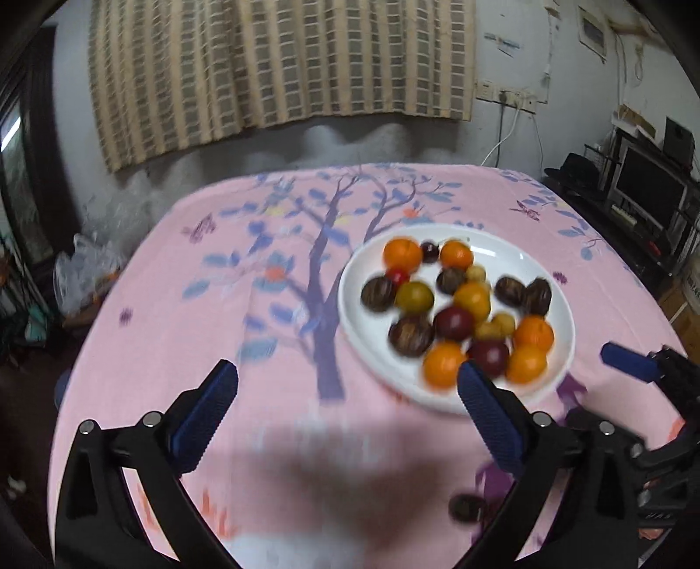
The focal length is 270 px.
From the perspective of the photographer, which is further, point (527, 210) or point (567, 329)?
point (527, 210)

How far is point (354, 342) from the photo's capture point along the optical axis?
215 mm

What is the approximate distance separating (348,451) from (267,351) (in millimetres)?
121

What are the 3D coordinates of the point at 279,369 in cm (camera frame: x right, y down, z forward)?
(-6.1, 7.4, 23.3)

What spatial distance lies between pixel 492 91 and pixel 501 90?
0.164 ft

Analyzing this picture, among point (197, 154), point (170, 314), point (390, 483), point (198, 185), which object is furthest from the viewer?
point (198, 185)

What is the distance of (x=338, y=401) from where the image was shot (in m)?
0.210

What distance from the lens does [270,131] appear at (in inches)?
32.63

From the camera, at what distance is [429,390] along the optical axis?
190mm

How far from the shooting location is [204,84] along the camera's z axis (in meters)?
0.555

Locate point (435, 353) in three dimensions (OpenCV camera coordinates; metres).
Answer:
(0.067, 0.049, 0.191)

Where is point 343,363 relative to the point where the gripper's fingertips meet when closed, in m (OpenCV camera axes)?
(-0.003, 0.031, 0.101)

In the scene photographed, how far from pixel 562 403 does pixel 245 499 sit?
29.0 centimetres

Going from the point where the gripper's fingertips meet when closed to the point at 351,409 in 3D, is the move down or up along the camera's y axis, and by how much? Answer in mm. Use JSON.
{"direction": "down", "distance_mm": 64}

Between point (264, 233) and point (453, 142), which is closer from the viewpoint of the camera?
point (264, 233)

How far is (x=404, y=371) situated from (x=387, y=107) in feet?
2.981

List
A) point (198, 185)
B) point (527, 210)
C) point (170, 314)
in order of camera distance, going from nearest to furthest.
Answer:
point (170, 314), point (527, 210), point (198, 185)

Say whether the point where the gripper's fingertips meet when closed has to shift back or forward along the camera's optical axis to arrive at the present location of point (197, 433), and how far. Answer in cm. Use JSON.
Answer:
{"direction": "back", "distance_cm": 6.3}

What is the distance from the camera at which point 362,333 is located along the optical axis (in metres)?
0.235

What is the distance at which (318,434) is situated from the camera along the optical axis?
7.44 inches

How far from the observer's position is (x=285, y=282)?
1.032 ft

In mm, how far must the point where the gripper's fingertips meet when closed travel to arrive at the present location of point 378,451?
103

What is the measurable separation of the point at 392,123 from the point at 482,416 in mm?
1025

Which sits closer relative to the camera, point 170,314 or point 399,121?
point 170,314

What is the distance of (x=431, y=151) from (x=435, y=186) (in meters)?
0.577

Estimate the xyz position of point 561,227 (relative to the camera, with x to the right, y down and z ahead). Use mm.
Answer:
(416, -117, 390)

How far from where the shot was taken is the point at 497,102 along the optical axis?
2.579ft
